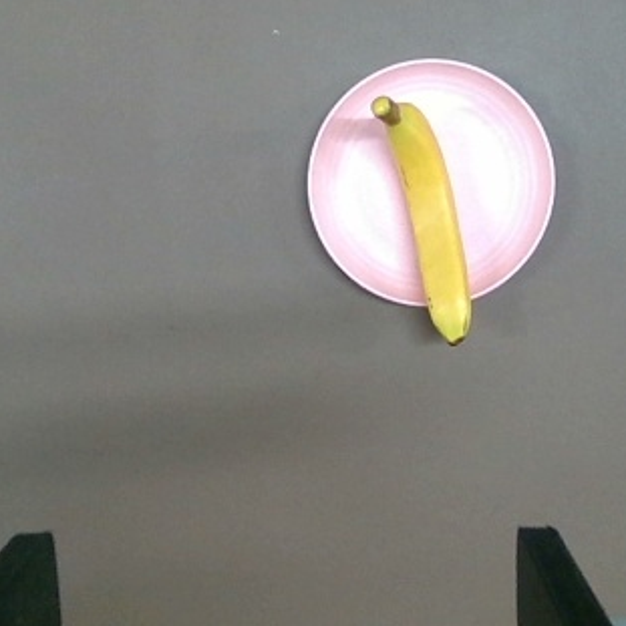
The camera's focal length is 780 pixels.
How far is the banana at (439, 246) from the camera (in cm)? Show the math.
True size: about 19.1 cm
Endpoints: (399, 103), (464, 334)
Size in the image = sqrt((464 - 399)^2 + (334 - 103)^2) = 240 px
Distance from the camera = focal length * true size / size in the image = 780 * 19.1 / 240 = 62.1 cm
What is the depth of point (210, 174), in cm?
65.2
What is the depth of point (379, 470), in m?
0.673
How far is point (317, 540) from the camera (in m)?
0.681
